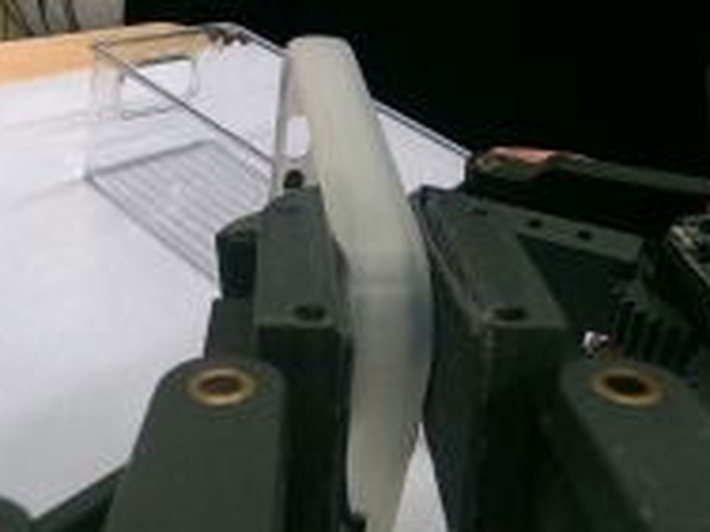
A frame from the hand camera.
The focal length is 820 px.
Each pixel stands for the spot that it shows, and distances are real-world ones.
Input: What's the straight distance from point column 115, row 77 over to point column 100, row 220?
Output: Approximately 6.9 centimeters.
Input: The case seen at column 360, row 228 is how far from the camera?
Output: Approximately 9.5 centimeters.
Input: From where this photo was taken, how far away is point column 659, row 205?
Output: Approximately 19.8 centimeters.
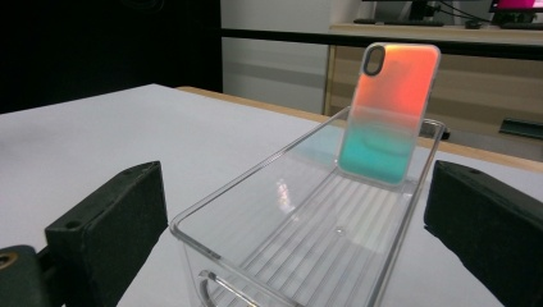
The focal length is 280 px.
Input: What's the straight distance from the case seen at column 387, row 111 over to the tray seen at column 256, row 186?
Output: Approximately 17.7 centimeters.
Input: The tray seen at column 256, row 186 is how far from the camera?
Output: Approximately 19.3 centimeters.
Input: From where this photo was taken, how far away is point column 494, row 65?
Output: Approximately 110.1 centimeters.
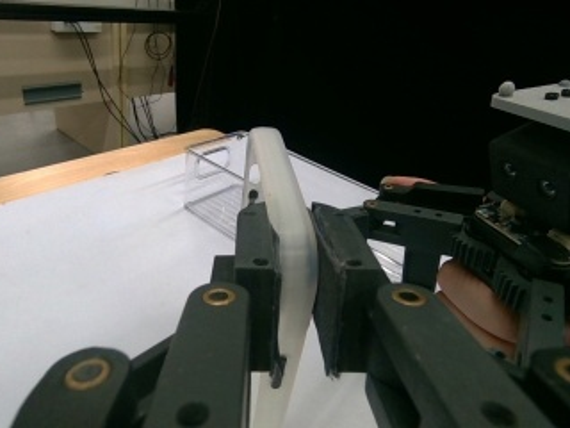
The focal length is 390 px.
Input: What's the straight distance from the case seen at column 284, row 204 over to point column 20, row 138?
Output: Approximately 216.0 centimeters.
Input: The case seen at column 284, row 204 is how far from the camera?
Output: Approximately 10.5 centimeters.
Input: From where this photo was taken, how far away is point column 61, row 179?
Output: Approximately 46.3 centimeters.
